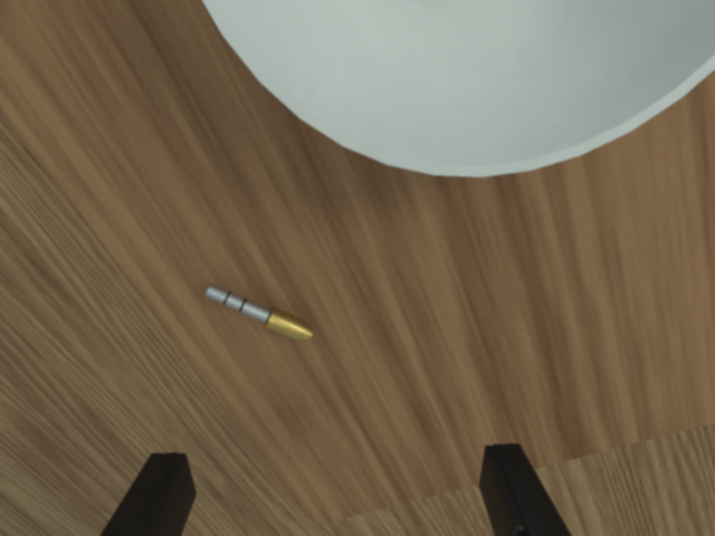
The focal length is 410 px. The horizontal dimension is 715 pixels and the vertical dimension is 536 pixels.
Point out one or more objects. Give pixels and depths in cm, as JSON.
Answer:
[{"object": "plug", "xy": [263, 313], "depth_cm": 18.1}]

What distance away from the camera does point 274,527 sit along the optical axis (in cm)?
25.8

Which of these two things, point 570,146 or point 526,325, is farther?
point 526,325

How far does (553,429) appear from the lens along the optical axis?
0.216m

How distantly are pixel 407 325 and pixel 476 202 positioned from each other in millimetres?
64

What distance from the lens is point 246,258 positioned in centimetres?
17.8

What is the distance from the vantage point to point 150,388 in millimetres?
212

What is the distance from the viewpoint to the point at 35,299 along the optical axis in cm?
19.1

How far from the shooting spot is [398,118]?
0.407 feet

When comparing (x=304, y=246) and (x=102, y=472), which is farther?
(x=102, y=472)

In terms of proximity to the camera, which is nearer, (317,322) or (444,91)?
(444,91)

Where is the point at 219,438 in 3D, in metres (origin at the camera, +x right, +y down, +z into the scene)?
(-0.077, 0.094, 0.226)

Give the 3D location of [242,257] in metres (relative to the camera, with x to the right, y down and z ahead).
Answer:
(-0.050, -0.005, 0.178)

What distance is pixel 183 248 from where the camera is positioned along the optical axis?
177 millimetres

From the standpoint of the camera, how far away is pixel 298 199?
167mm

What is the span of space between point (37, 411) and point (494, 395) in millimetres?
244

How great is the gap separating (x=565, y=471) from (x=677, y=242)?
5.54 inches

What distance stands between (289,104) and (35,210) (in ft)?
0.450
